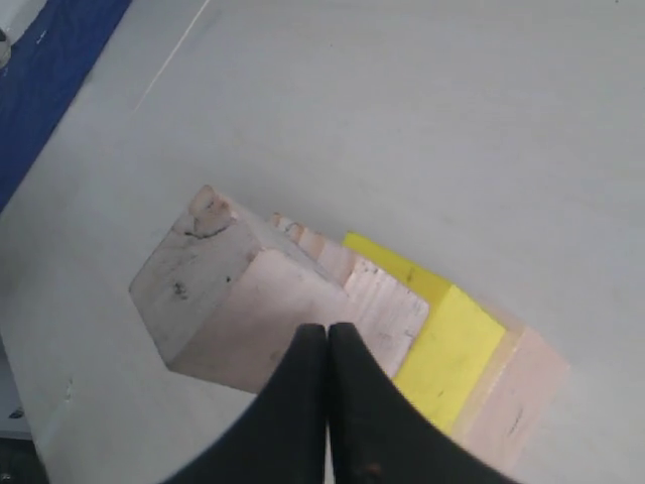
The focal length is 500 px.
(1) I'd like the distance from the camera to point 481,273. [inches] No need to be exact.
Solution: 13 in
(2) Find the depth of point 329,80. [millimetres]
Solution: 521 mm
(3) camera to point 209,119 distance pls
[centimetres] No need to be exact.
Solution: 63 cm
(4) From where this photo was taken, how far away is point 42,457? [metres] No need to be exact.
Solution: 0.54 m
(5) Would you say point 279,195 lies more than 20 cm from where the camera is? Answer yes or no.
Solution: yes
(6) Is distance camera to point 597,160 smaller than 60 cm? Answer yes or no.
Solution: yes
